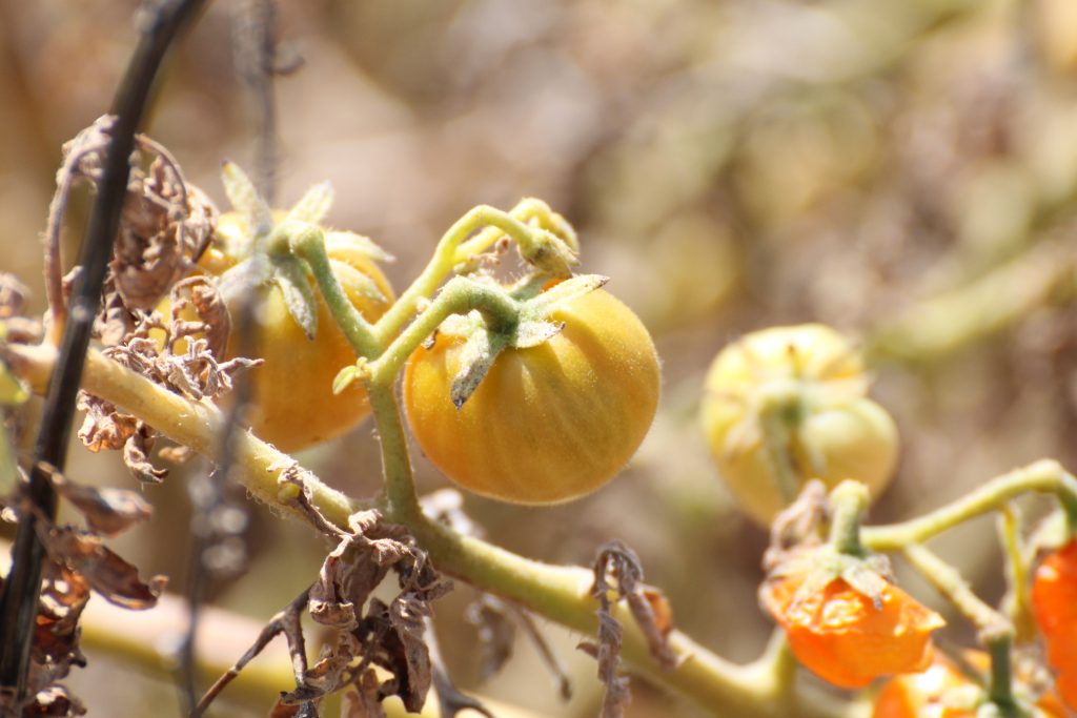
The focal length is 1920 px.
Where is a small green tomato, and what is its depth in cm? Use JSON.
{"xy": [794, 416], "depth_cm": 22.9}
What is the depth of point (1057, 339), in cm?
29.7
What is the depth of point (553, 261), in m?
0.172
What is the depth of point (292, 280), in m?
0.175
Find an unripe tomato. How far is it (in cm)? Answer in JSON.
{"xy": [542, 406], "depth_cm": 17.1}
